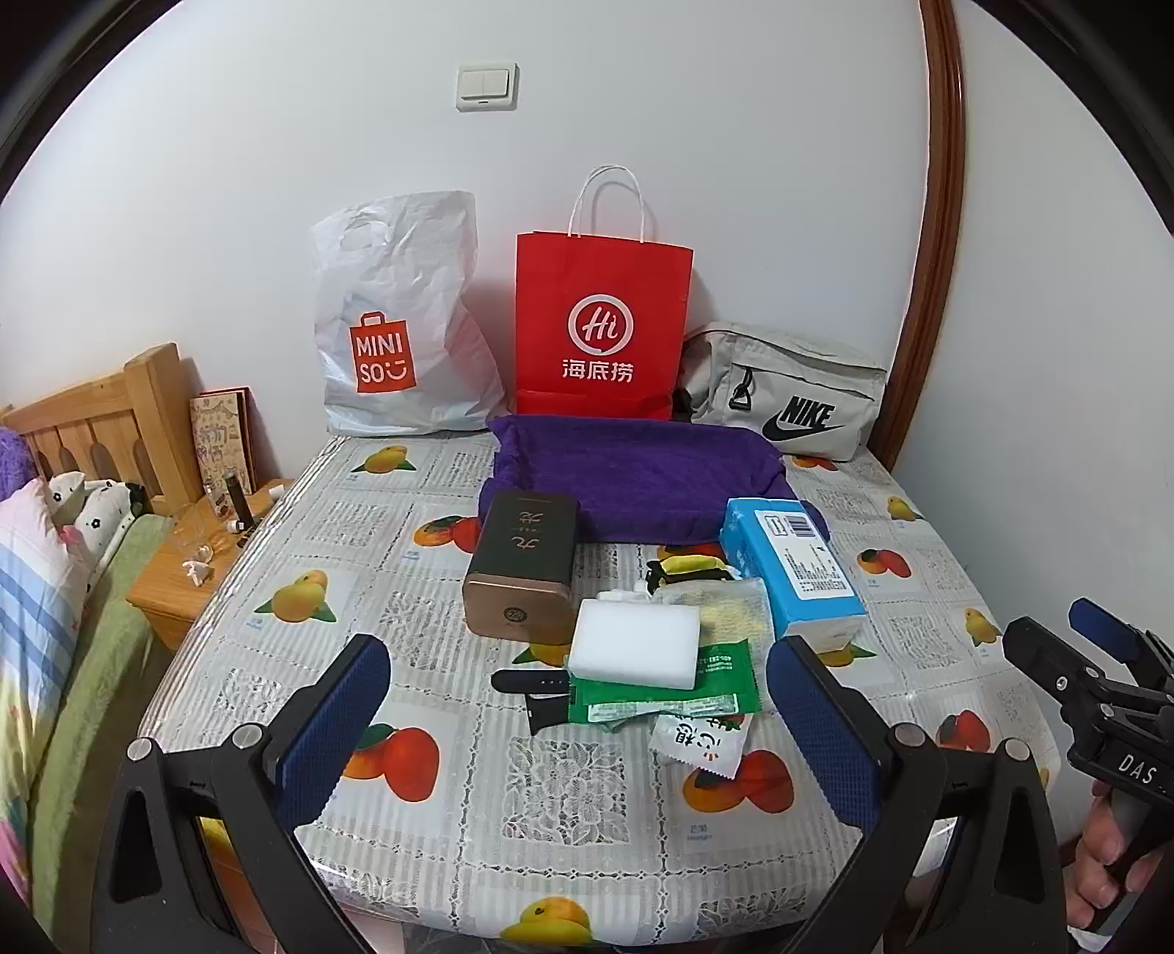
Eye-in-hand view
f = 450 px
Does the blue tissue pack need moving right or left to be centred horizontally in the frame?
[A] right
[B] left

B

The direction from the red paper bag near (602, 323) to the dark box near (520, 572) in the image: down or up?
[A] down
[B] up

A

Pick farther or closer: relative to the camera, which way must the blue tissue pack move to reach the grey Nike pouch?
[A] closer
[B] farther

B

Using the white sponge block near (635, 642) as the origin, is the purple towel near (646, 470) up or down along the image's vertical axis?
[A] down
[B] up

B

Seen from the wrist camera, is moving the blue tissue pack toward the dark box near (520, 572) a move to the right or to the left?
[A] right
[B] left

B

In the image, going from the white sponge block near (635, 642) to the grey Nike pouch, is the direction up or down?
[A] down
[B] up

B

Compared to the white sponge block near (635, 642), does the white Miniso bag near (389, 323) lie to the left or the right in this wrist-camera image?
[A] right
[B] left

B

